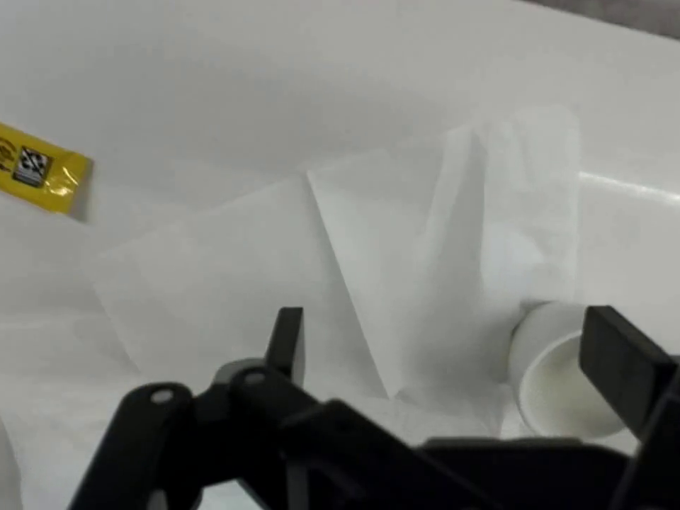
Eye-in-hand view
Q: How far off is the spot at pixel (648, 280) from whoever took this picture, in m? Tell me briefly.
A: From where the picture was taken, the spot at pixel (648, 280) is about 0.256m away.
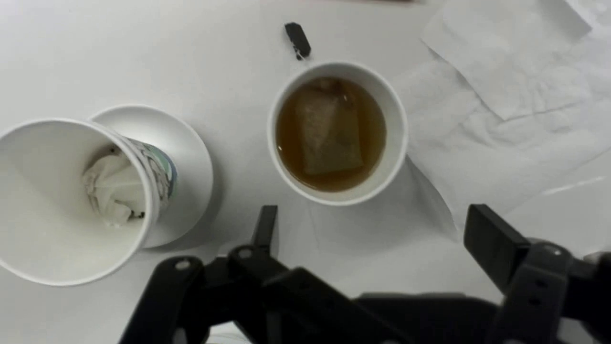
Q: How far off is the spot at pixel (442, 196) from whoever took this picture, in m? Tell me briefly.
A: From where the picture was taken, the spot at pixel (442, 196) is about 0.349m away.
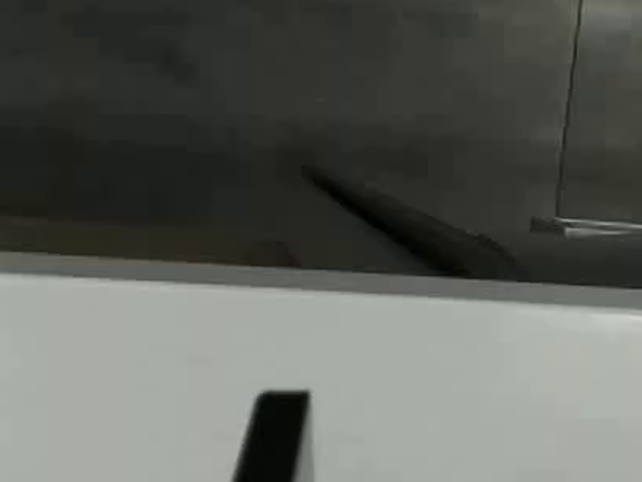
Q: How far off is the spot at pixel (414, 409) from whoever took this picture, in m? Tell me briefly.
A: From where the picture was taken, the spot at pixel (414, 409) is about 0.372m away.
